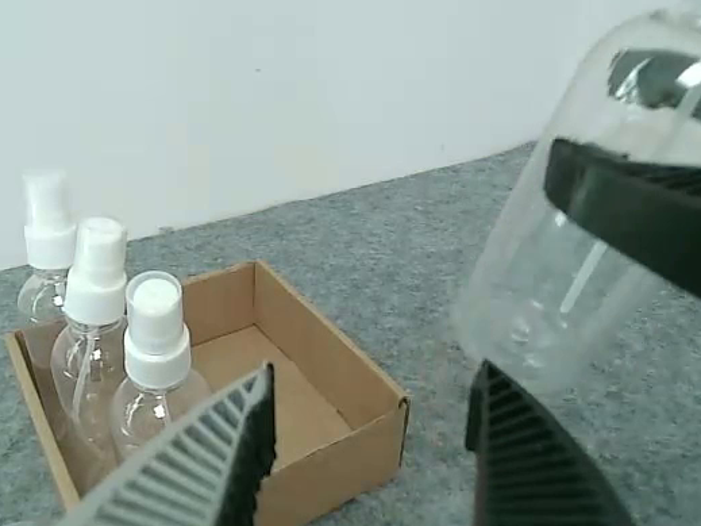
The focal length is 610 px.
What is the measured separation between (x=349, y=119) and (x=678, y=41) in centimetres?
55.0

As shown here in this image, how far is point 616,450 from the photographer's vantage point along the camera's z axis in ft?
1.29

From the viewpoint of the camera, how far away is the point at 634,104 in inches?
5.09

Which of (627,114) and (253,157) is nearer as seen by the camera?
(627,114)

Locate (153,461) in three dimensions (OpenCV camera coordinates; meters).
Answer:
(-0.031, 0.031, 0.095)

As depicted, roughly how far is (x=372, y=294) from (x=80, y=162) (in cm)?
26.9

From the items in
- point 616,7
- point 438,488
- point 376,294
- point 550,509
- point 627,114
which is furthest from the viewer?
point 616,7

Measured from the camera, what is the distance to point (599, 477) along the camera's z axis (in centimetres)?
9.1

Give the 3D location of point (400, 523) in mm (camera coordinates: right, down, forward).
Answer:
(27, 142, 329)

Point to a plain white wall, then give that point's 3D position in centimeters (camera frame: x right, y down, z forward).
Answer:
(246,60), at (-9.5, -18.4, 55.7)

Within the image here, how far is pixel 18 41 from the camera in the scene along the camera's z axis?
441 millimetres

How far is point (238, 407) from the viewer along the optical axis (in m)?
0.11

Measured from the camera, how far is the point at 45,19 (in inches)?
17.56

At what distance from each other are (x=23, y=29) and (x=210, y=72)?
0.15m

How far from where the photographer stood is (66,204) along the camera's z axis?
0.962 ft

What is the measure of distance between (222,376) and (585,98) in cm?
33.9

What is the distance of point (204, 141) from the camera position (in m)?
0.57

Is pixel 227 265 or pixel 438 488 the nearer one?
pixel 438 488
